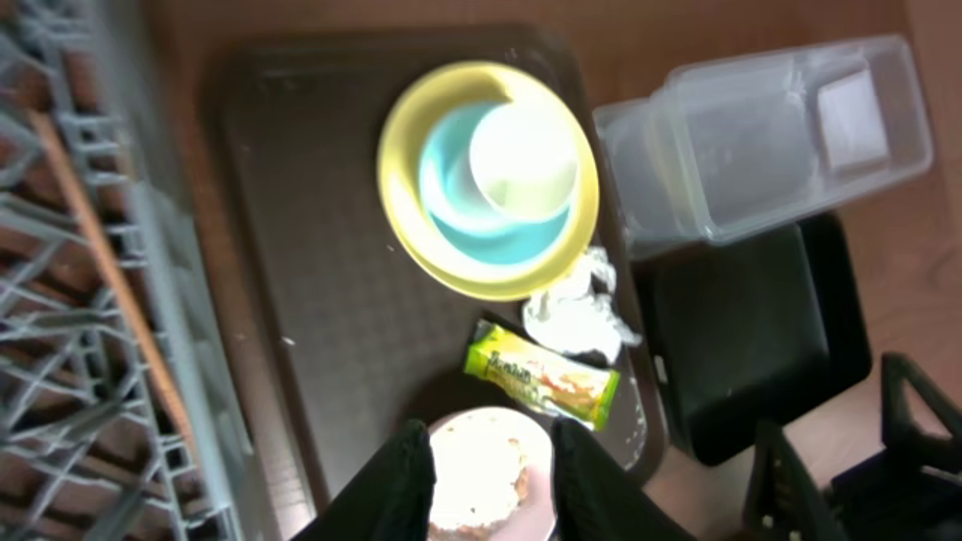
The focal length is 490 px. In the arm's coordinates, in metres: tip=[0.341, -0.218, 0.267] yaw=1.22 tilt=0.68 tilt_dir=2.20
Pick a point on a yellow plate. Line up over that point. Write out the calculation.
Yellow plate: at (462, 83)
Going straight down, the gripper lands at: (324, 352)
Offset right in the picture ≈ 0.090 m
Offset up in the picture ≈ 0.204 m
Picture right, in the arm's axes = (cos(yaw), sin(yaw)) = (cos(1.22), sin(1.22)) = (0.344, 0.939)
Picture up, in the arm's axes = (-sin(yaw), cos(yaw)) = (-0.939, 0.344)
Move = offset right * picture right + offset up * picture up = 0.090 * (0.344, 0.939) + 0.204 * (-0.939, 0.344) = (-0.161, 0.155) m
Target = tip + move = (0.341, -0.218) + (-0.161, 0.155) = (0.180, -0.063) m
Length of the move = sqrt((-0.161)^2 + 0.155^2) = 0.223 m
Lined up already (within 0.02 m)? 0.223 >= 0.02, so no
